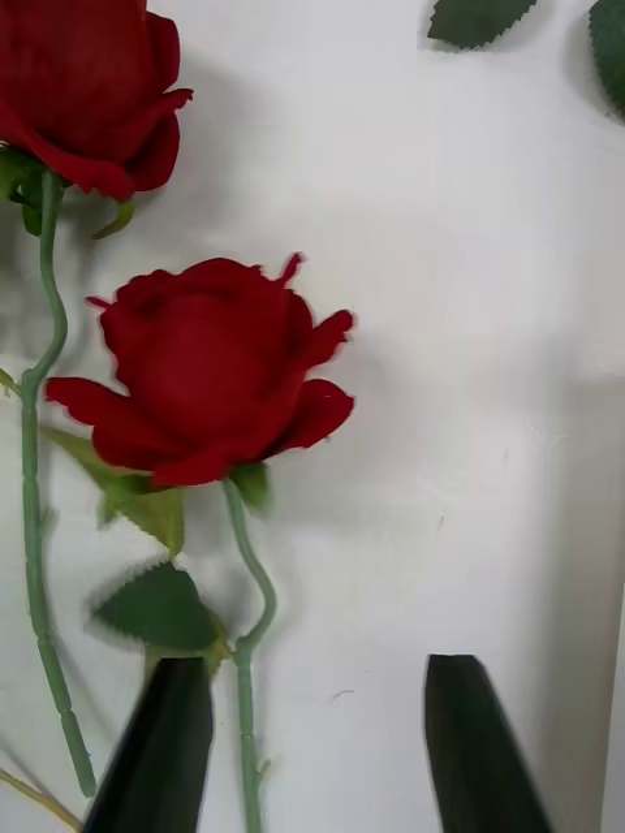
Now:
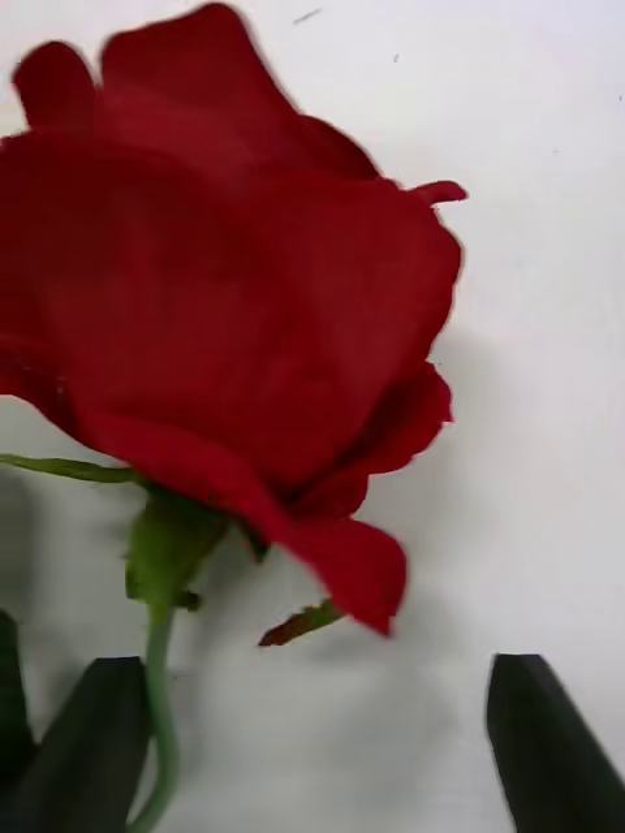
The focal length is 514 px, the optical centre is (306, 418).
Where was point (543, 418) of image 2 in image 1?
[288, 153]
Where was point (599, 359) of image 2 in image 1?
[333, 109]
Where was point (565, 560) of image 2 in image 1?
[296, 245]
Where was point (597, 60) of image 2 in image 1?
out of view
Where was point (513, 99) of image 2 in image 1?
out of view
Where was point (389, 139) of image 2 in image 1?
out of view
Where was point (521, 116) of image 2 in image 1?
out of view
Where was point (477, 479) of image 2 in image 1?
[241, 195]
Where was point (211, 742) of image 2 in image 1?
[90, 344]
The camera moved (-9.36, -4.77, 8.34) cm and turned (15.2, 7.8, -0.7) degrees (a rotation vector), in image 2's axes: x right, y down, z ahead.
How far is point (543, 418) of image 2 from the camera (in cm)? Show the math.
Same point in image 1: (288, 153)
Lens distortion: small
With the camera's turn undone = (288, 153) rotated by (-15.2, -7.8, 0.7) degrees = (224, 305)
Shift in x = 224 - 543 = -319 px
Pixels from centre = 224 - 306 = -82 px
Depth = (focal length * move right - pixels from centre * move ahead) / shift = (514 * (-9.36) - (-82) * 8.34) / (-319) = (-4811.04 - (-683.88)) / (-319) = -4127.16 / (-319) = 12.9 cm
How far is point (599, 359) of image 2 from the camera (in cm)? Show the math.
Same point in image 1: (333, 109)
Lens distortion: small
With the camera's turn undone = (333, 109) rotated by (-15.2, -7.8, 0.7) degrees = (266, 272)
Shift in x = 266 - 599 = -333 px
Pixels from centre = 266 - 306 = -40 px
Depth = (focal length * move right - pixels from centre * move ahead) / shift = (514 * (-9.36) - (-40) * 8.34) / (-333) = (-4811.04 - (-333.6)) / (-333) = -4477.44 / (-333) = 13.4 cm
